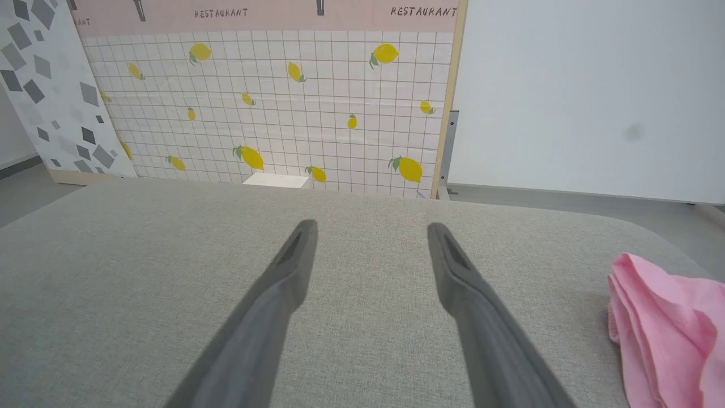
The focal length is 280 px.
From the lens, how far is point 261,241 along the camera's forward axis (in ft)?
1.109

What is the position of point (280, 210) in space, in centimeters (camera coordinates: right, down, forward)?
(-11.6, 1.0, 39.9)

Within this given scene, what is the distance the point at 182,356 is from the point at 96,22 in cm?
111.9

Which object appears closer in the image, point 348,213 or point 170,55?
point 348,213

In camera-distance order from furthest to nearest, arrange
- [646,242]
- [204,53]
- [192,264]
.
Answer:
[204,53]
[646,242]
[192,264]

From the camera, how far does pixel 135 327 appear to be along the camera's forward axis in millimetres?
241

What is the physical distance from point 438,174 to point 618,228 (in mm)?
512

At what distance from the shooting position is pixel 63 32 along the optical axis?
2.721 ft

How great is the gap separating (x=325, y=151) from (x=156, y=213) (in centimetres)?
56.5

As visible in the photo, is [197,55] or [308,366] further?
[197,55]

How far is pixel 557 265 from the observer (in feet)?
1.022

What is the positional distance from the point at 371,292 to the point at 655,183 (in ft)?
3.956

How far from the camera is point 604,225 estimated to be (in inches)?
15.28

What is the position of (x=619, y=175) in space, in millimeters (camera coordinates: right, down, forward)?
(890, -97, 929)

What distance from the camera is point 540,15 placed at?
0.752m

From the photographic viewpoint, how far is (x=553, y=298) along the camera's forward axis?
0.274 m

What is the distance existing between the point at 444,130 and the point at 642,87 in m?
0.616

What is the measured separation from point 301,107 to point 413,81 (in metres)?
0.336

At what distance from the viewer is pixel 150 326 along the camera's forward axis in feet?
0.792

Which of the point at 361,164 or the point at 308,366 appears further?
the point at 361,164

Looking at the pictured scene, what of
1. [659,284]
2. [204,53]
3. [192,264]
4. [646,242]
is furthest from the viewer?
[204,53]

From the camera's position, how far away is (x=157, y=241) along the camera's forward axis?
1.114 ft

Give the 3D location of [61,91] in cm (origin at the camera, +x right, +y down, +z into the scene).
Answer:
(-108.1, -40.5, 94.8)
